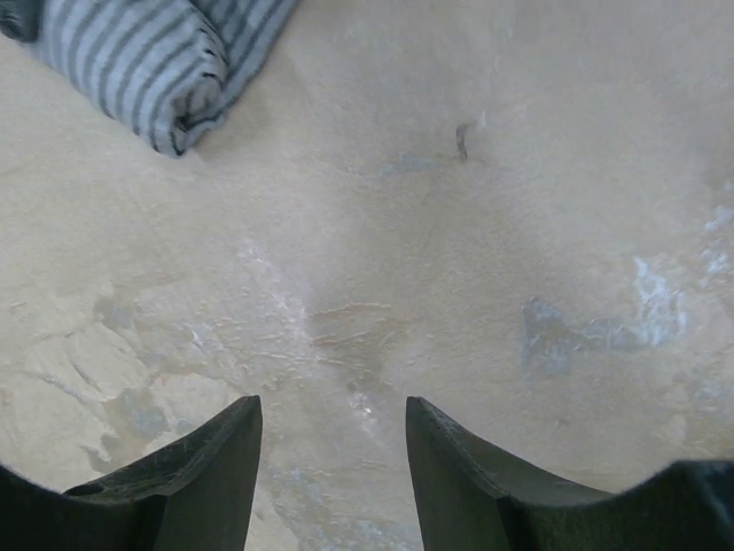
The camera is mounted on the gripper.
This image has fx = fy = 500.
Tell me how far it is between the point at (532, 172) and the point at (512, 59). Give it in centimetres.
3.8 cm

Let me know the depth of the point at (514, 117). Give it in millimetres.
169 mm

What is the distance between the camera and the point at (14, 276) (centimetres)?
19.8 cm

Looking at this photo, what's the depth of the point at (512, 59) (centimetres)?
16.6 cm

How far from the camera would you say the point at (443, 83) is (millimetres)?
169 mm

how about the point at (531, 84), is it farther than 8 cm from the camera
yes

